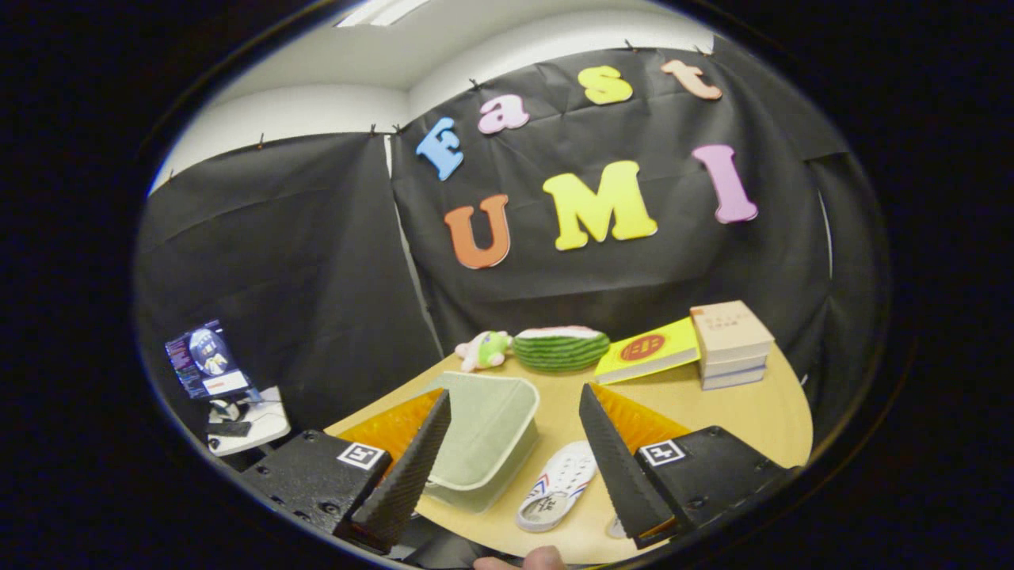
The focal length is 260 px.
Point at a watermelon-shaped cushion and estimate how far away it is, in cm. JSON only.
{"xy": [558, 349], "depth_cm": 68.4}
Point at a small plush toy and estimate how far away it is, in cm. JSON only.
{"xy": [480, 353], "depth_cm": 81.8}
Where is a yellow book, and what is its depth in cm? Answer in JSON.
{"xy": [663, 349], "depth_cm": 53.4}
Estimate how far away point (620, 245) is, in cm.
81.7
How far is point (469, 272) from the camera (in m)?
1.145
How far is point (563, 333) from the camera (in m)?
0.699
